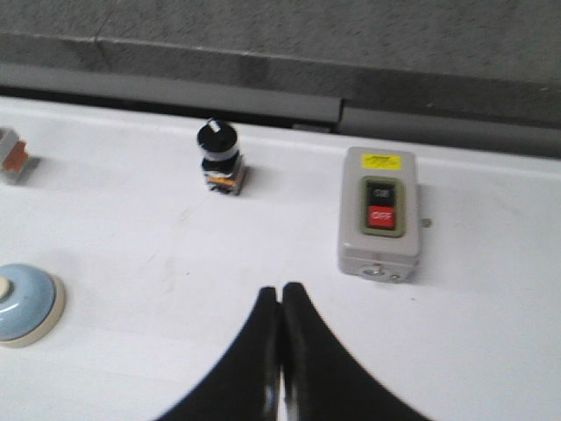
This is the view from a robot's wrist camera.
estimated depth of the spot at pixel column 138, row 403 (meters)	0.30
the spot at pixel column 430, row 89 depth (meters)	0.36
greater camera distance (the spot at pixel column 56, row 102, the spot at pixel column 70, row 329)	spot at pixel column 56, row 102
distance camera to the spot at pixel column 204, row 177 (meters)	0.39
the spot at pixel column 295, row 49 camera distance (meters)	0.37
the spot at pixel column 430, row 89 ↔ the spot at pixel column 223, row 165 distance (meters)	0.19
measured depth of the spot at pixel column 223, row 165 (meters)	0.37
